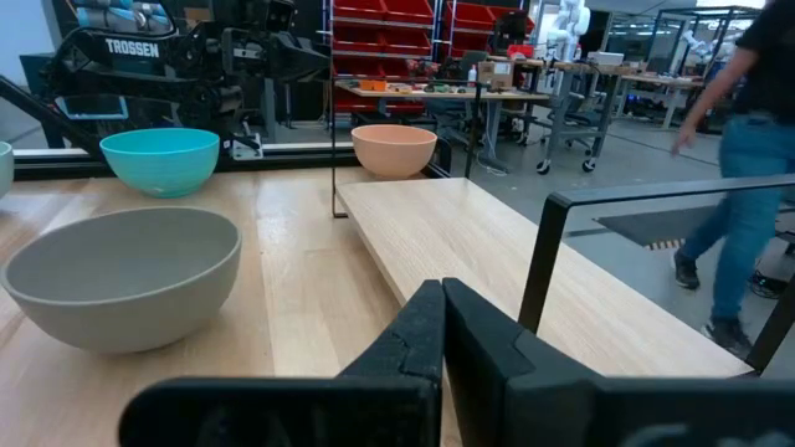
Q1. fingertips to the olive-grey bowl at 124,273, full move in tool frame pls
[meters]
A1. 0.246 m left; 0.102 m down; 0.210 m forward

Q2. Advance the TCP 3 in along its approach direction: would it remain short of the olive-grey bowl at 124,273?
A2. yes

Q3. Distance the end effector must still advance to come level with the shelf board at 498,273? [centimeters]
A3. about 22.1 cm

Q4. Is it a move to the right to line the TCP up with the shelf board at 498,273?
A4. yes

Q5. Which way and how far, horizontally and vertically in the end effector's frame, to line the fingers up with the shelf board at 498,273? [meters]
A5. 0.076 m right; 0.107 m down

